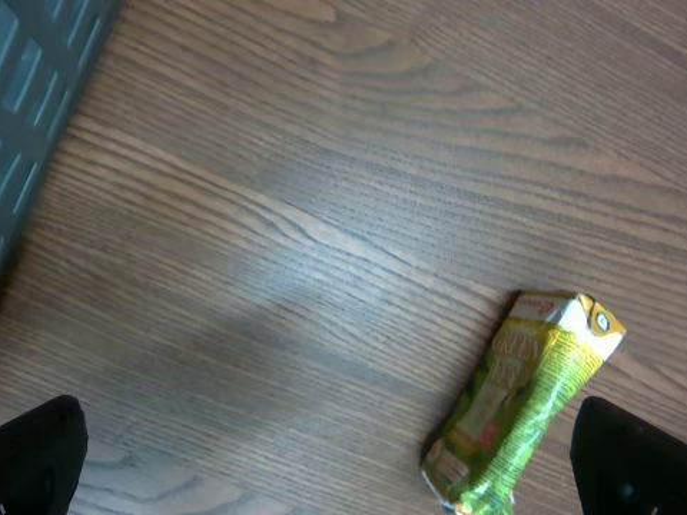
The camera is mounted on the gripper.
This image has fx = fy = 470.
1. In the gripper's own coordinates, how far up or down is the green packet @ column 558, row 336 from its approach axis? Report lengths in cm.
down: 7.2 cm
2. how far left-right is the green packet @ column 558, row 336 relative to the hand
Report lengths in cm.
right: 12.5 cm
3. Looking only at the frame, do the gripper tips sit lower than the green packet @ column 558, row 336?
yes
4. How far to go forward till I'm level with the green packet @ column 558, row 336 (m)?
around 0.130 m
